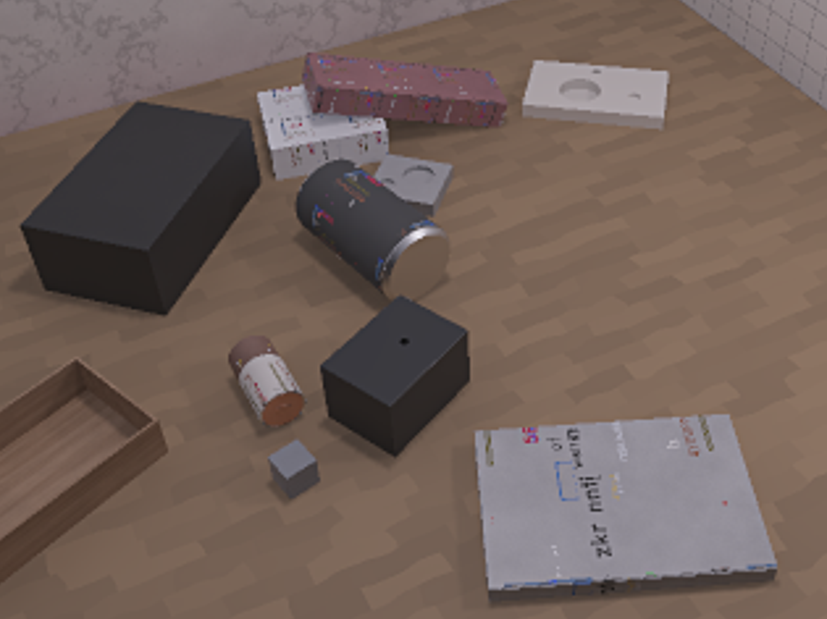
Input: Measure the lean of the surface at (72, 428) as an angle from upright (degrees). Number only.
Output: 90
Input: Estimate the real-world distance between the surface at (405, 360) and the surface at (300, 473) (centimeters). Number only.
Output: 9.9
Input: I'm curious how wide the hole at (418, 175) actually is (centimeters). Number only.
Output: 2.7
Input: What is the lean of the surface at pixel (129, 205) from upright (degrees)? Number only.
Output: 90
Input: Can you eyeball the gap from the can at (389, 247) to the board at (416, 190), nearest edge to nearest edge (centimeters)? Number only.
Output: 0.9
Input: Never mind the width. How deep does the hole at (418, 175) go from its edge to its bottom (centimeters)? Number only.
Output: 0.5
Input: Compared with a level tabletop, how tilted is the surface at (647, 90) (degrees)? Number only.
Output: 1
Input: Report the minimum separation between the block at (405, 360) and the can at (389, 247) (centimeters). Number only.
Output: 3.1
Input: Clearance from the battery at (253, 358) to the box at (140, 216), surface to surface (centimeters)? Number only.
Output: 8.7
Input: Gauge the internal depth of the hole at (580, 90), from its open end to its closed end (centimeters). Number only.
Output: 1.1
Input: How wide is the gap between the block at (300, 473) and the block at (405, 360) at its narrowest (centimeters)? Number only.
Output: 3.8
